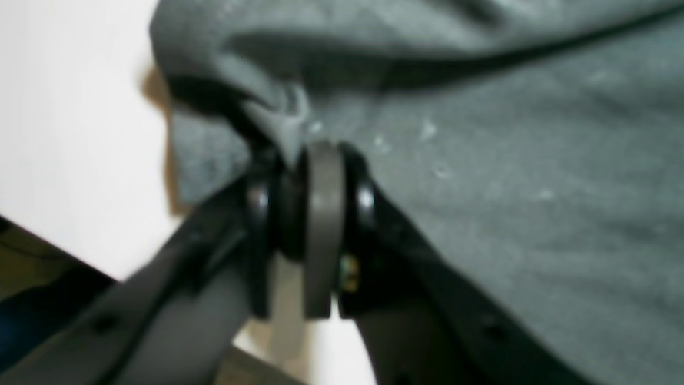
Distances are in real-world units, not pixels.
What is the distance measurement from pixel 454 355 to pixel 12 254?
1.014 meters

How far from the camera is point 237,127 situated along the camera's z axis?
4.50 inches

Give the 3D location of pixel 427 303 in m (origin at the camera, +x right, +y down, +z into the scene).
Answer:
(0.014, 0.018, 0.070)

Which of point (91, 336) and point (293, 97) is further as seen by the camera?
point (293, 97)

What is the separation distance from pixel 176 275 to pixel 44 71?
0.085 meters

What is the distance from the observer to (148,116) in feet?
0.372

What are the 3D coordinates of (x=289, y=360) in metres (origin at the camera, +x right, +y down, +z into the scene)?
(-0.017, 0.052, 0.127)

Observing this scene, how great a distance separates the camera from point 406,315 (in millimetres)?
77

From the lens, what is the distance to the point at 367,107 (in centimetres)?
12.4

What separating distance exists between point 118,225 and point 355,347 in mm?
80

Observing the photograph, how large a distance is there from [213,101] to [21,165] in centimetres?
6.3

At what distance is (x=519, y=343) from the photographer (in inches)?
2.46

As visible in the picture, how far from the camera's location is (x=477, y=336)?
6.2 cm

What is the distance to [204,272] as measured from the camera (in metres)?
0.073

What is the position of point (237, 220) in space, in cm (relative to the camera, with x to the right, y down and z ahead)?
(-2.3, 0.6, 8.9)

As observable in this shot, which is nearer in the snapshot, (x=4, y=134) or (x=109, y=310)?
(x=109, y=310)

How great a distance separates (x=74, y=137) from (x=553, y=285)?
15.2 cm

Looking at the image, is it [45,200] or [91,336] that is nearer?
[91,336]

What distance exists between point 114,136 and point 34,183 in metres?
0.029

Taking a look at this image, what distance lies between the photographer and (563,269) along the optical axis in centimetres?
13.7

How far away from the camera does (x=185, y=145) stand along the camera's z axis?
112 millimetres
